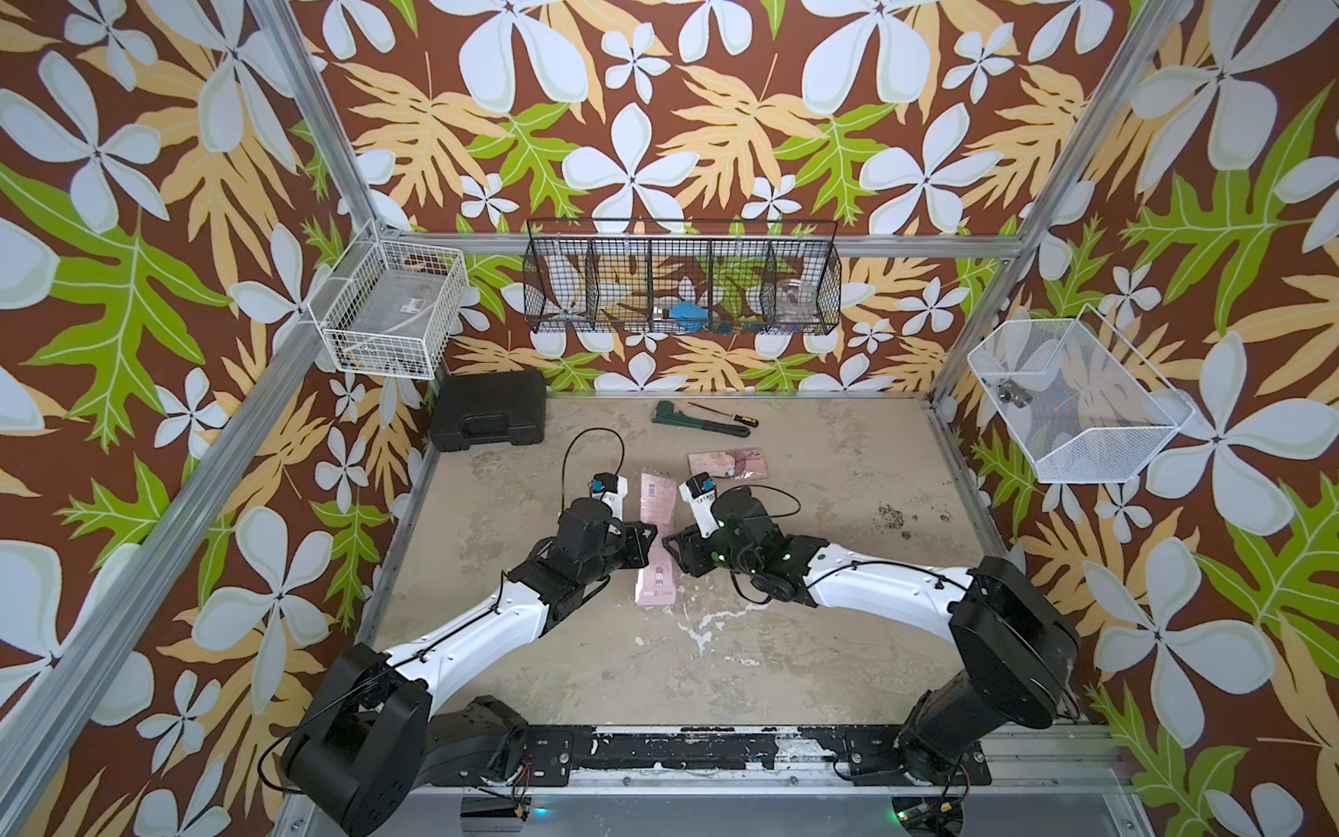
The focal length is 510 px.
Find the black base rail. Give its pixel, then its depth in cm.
(498, 761), 65.0 cm
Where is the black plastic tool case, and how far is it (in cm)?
(480, 407), 119.6 cm
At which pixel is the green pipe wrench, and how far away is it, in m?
(664, 412), 1.182 m
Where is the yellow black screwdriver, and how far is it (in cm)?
(744, 420), 117.2 cm
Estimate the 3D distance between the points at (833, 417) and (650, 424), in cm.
42.9
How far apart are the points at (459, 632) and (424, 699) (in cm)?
8.6
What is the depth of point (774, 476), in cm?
109.3
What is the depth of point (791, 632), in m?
0.880
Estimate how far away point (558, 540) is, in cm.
65.6
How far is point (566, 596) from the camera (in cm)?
62.6
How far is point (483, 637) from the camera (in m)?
0.519
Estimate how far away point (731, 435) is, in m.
1.147
